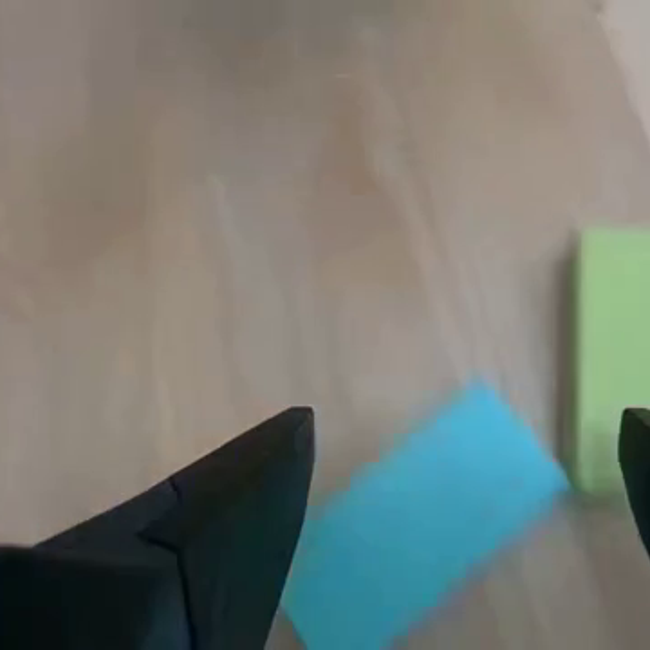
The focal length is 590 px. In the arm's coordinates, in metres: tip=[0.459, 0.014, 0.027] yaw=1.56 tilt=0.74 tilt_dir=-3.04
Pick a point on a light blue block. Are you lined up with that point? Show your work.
Light blue block: pixel (417, 526)
Going straight down, the gripper lands at: (467, 441)
Gap right in the picture: about -0.011 m
Gap up in the picture: about -0.017 m
Picture right, in the arm's axes = (cos(yaw), sin(yaw)) = (cos(1.56), sin(1.56)) = (0.011, 1.000)
Picture up, in the arm's axes = (-sin(yaw), cos(yaw)) = (-1.000, 0.011)
Move = gap right * picture right + gap up * picture up = -0.011 * (0.011, 1.000) + (-0.017) * (-1.000, 0.011) = (0.017, -0.011) m
Goal = tip + move = (0.459, 0.014) + (0.017, -0.011) = (0.476, 0.003) m
Distance to move = sqrt(0.017^2 + (-0.011)^2) = 0.02025 m
Lined up (within 0.02 m)? 0.02025 >= 0.02, so no
